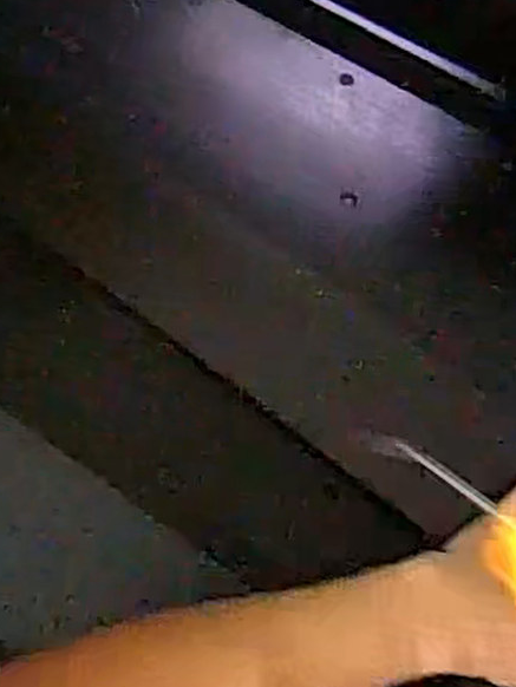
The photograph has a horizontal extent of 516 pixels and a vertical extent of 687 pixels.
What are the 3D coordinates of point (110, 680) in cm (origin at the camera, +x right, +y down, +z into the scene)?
(-7.0, 15.4, 42.3)

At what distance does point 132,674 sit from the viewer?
1.402 ft

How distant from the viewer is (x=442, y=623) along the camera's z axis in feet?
1.518

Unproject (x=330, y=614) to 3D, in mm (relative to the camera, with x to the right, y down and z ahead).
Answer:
(34, 132, 457)

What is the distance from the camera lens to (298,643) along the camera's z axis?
17.67 inches

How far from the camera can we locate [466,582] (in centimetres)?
46.9

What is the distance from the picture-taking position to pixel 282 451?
589 millimetres

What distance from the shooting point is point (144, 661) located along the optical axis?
43.0 cm

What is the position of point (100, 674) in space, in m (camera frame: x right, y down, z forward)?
(-0.074, 0.151, 0.422)

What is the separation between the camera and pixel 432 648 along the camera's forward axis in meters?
0.460

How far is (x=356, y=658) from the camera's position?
45.3cm

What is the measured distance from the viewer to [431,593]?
46.5 cm
